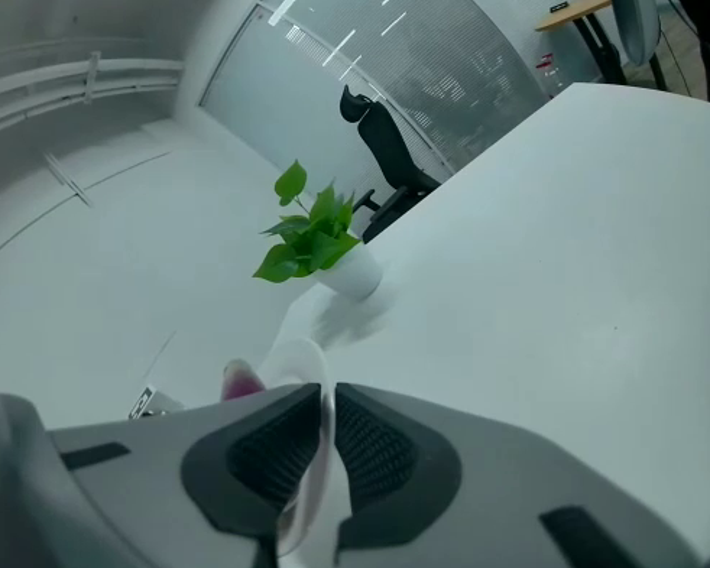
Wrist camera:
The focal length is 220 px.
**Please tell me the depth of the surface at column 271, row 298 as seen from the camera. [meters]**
1.410 m.

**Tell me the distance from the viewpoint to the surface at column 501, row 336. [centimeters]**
16.4 cm.

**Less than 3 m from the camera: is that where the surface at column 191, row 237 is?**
Yes.

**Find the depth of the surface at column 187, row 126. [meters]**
1.590 m.

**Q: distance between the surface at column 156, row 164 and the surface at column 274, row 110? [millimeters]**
1098 mm.

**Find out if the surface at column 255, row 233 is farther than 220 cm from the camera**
No.

